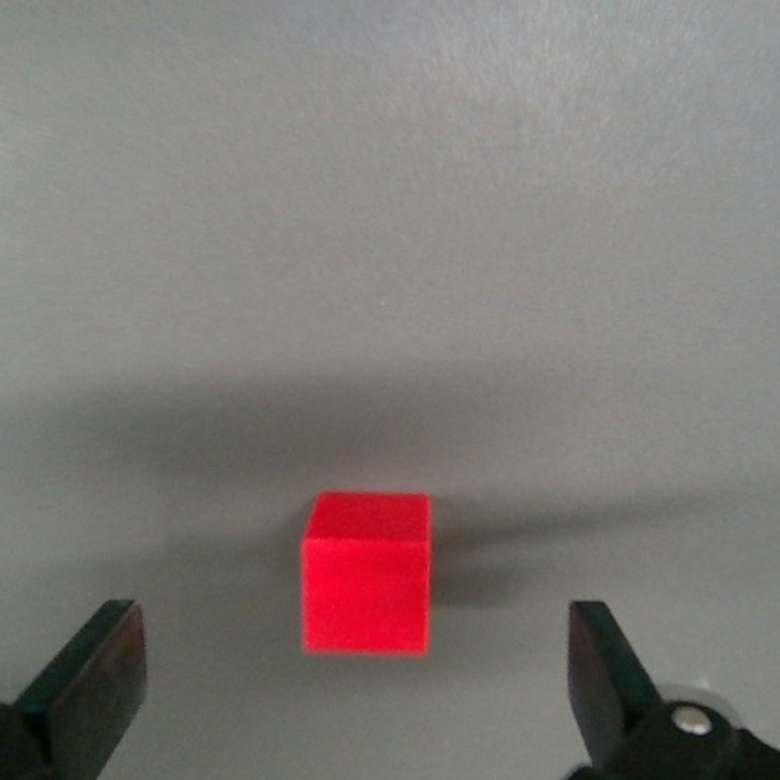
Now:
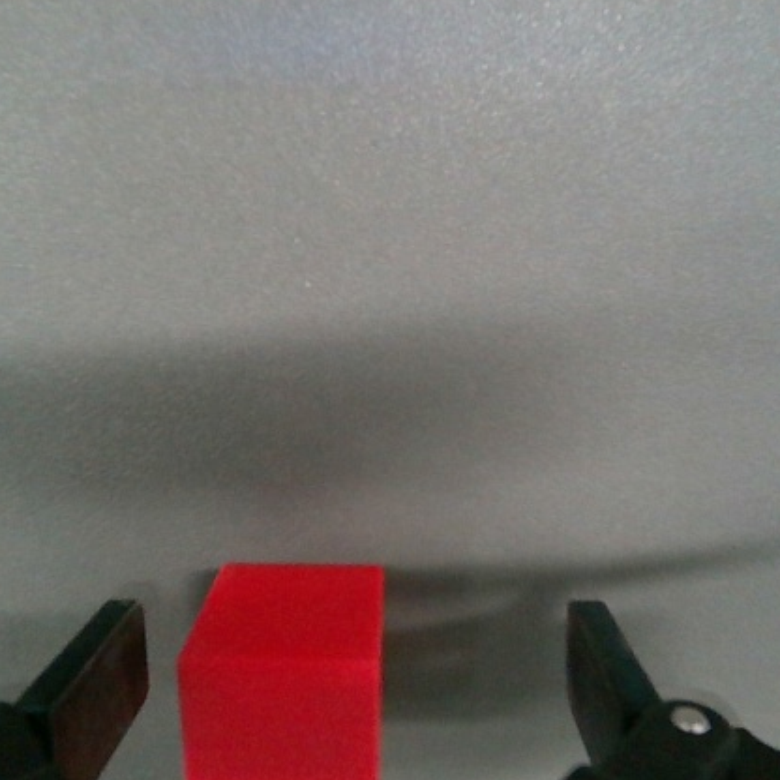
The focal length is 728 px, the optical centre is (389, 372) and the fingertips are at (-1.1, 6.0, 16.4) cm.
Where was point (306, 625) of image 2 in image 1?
[380, 527]
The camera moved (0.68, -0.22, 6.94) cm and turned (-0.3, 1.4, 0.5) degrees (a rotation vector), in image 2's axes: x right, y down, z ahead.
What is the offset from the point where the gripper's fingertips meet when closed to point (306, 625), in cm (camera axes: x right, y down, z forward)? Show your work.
In image 1: (380, 527)
Lens distortion: small
Corrected for the turn = (380, 527) rotated by (0.3, -1.4, -0.5) degrees = (364, 523)
Shift in y = 523 - 625 = -102 px
Pixels from centre = 523 - 372 = 151 px
Depth = (focal length × move down - pixels from centre × move ahead) / shift = (728 × (-0.22) - 151 × 6.94) / (-102) = (-160.16 - 1047.94) / (-102) = -1208.1 / (-102) = 11.8 cm
Right of the camera = (x - centre x) × depth / focal length = (306 - 389) × 11.8 / 728 = -1.3 cm
Down from the camera = (y - centre y) × depth / focal length = (625 - 372) × 11.8 / 728 = 4.1 cm
From the fingertips = (right, down, depth) - fingertips = (-1.3, 4.1, 11.8) - (-1.1, 6.0, 16.4) = (-0.2, -1.9, -4.6) cm
Would closing now pinch that exact spot? no
